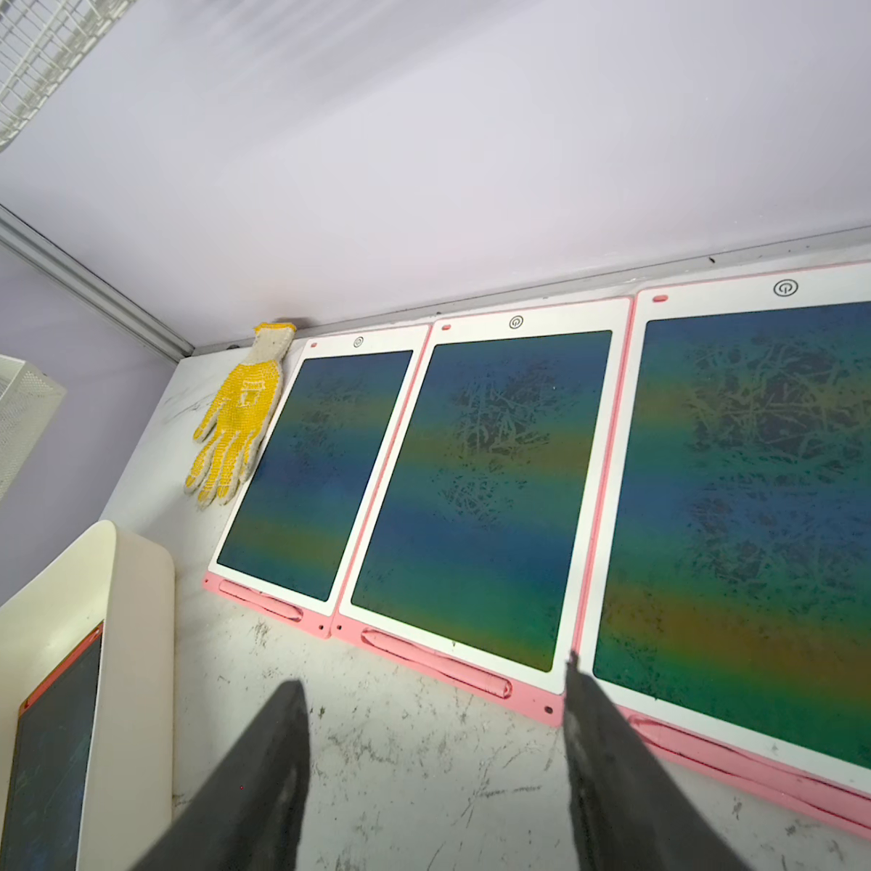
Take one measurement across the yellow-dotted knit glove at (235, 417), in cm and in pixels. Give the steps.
Actual span ≈ 23.4 cm
Edges: (204, 506), (268, 324)
Span in the image = √((268 − 204)² + (506 − 324)²) = 193 px
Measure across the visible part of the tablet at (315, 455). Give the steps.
Actual span ≈ 28.9 cm
Edges: (265, 612), (356, 333)
Span in the image = √((356 − 265)² + (612 − 333)²) = 293 px
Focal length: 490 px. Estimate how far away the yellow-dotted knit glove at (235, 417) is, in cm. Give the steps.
Depth = focal length × actual span ÷ span in the image = 490 × 23.4 ÷ 193 = 59.4 cm
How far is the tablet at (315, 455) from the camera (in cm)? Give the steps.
Depth = focal length × actual span ÷ span in the image = 490 × 28.9 ÷ 293 = 48.3 cm
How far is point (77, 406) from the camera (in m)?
0.71
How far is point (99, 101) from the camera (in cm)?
44.0
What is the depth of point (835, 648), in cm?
23.4
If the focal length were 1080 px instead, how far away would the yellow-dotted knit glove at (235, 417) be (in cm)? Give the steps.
Depth = focal length × actual span ÷ span in the image = 1080 × 23.4 ÷ 193 = 130.9 cm
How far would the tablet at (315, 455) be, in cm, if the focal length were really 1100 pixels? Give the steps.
Depth = focal length × actual span ÷ span in the image = 1100 × 28.9 ÷ 293 = 108.5 cm
